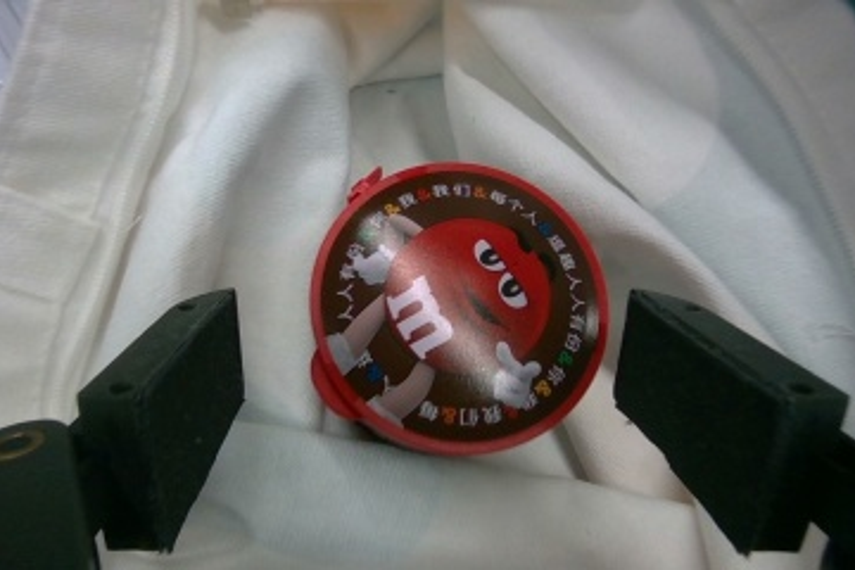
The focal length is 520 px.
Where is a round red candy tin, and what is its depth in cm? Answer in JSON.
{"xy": [459, 298], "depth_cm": 10.7}
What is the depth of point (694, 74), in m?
0.142
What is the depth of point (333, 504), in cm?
13.7
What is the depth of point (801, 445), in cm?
6.2
